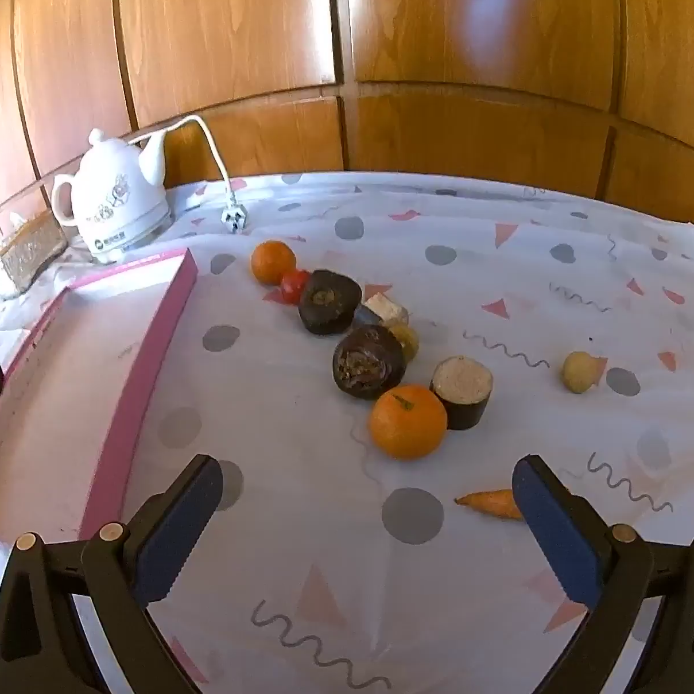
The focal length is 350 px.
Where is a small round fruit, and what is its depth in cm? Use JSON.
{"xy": [407, 423], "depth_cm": 16.6}
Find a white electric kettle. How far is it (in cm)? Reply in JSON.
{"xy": [117, 206], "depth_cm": 36.1}
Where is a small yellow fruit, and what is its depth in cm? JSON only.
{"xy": [582, 369], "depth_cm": 20.2}
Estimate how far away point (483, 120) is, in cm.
38.3
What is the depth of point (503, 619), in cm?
11.5
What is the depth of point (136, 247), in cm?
41.1
